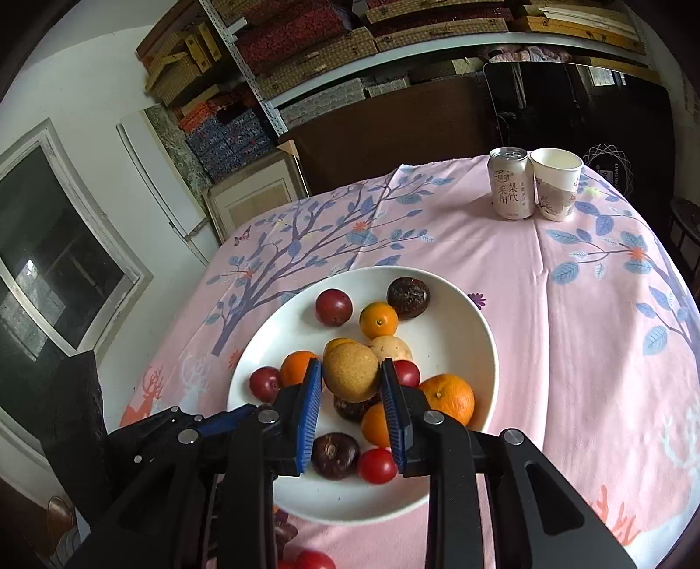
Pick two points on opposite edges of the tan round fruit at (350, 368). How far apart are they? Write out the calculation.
True span ≈ 3.1 cm
Endpoints: (350, 339), (350, 402)
Span in the image = 402 - 339 = 63 px
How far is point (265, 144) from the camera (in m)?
1.165
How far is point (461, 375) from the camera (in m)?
0.201
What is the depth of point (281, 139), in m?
1.067
